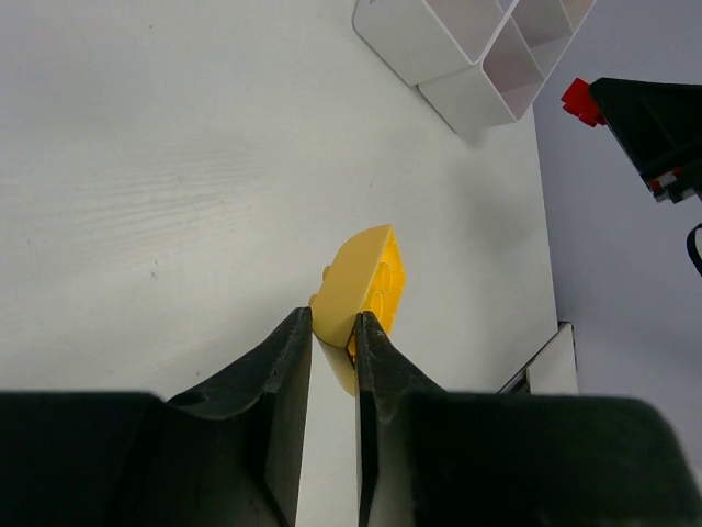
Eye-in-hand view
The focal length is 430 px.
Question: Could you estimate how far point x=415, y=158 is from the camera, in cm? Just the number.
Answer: 43.0

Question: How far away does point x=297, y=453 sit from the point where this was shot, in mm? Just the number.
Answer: 129

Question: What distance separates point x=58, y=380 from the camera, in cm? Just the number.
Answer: 21.7

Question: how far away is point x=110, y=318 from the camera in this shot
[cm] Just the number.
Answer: 23.4

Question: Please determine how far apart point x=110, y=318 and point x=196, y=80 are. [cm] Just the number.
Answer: 15.5

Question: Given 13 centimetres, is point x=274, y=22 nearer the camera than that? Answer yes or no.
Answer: No

